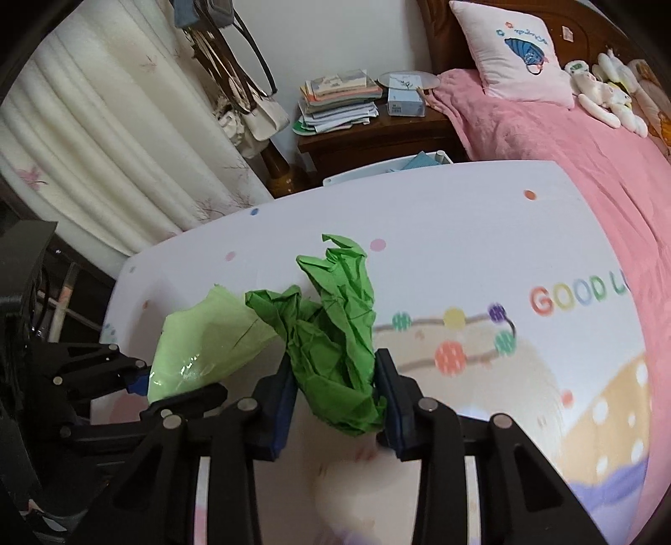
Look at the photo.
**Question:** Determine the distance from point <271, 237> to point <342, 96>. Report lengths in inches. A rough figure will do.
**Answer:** ~24in

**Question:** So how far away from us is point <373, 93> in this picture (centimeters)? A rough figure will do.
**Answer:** ~57cm

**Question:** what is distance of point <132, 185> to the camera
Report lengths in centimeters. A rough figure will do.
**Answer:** ~31cm

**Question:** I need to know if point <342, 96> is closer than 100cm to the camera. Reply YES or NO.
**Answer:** YES

